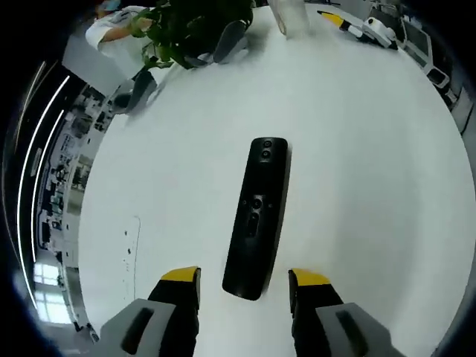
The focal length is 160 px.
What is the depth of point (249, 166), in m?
0.148
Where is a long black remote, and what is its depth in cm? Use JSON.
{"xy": [251, 252], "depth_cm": 12.5}
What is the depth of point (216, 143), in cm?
19.1
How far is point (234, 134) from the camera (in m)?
0.185
